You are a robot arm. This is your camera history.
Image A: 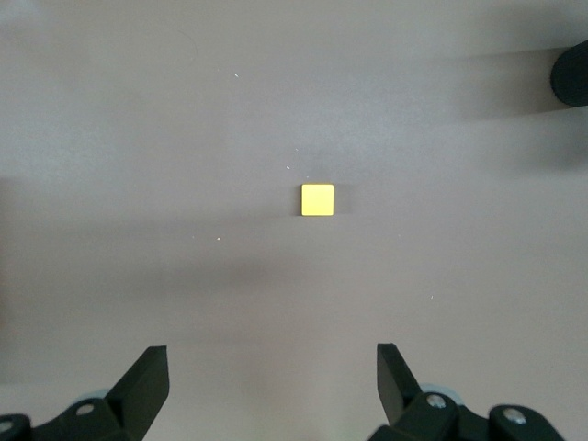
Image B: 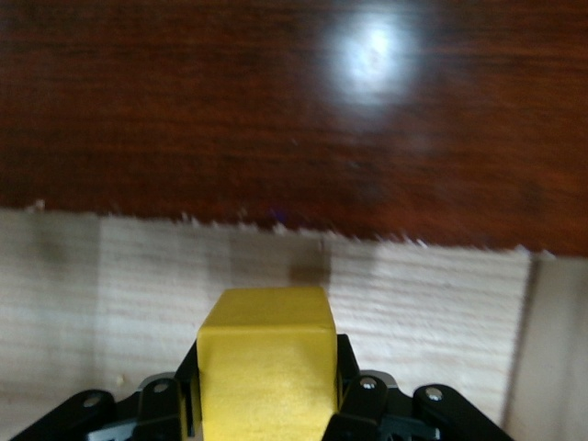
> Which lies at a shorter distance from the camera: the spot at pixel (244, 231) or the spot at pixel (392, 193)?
Looks like the spot at pixel (392, 193).
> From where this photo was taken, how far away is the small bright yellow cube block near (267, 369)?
Roughly 0.127 meters from the viewpoint.
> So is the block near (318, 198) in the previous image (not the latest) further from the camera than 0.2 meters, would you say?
yes
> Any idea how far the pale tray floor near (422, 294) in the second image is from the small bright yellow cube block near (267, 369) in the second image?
0.106 meters or so.
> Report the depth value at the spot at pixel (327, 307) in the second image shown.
Close to 0.146 meters.
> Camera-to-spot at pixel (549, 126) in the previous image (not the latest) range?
0.579 meters, roughly.
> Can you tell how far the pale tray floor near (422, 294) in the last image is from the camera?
Roughly 0.195 meters from the viewpoint.
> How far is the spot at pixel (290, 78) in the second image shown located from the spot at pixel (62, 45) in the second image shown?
I'd say 0.072 meters.
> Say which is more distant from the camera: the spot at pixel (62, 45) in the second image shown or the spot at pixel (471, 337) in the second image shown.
The spot at pixel (471, 337) in the second image shown is the farther one.
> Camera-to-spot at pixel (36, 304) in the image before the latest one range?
It's 0.652 meters away.
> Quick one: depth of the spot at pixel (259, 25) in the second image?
It's about 0.108 meters away.
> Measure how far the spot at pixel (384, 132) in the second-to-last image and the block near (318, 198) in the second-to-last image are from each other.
Roughly 0.160 meters.
